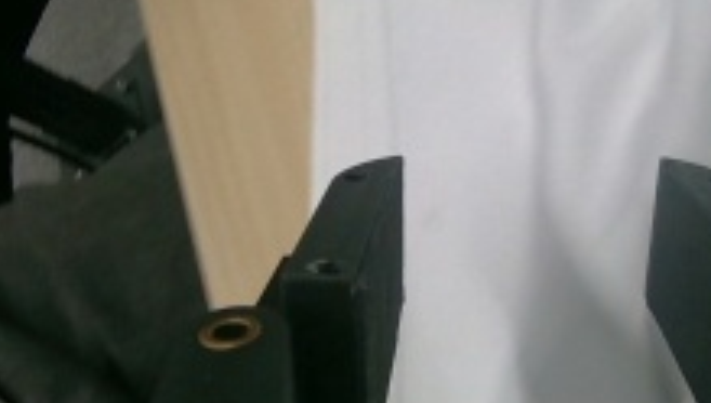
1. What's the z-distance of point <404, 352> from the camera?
around 146 mm
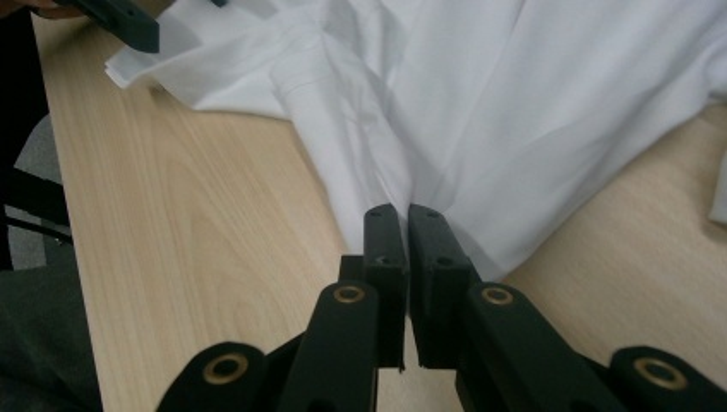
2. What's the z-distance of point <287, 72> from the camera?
around 176 mm
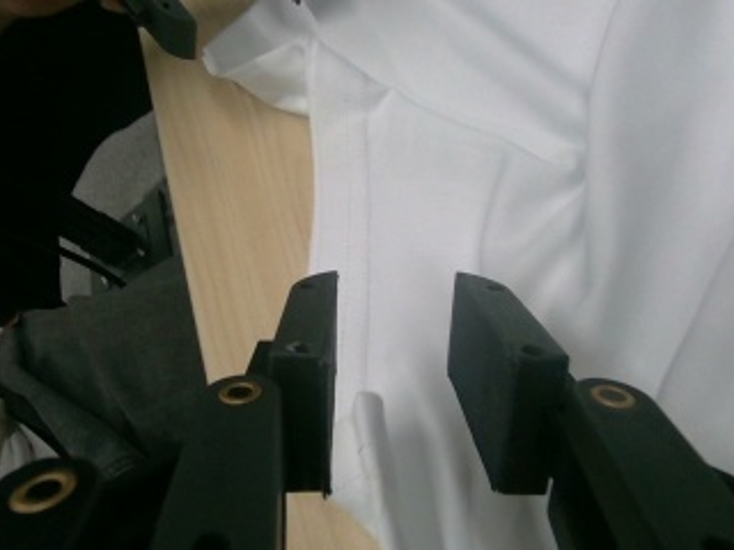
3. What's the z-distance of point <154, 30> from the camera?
around 192 mm
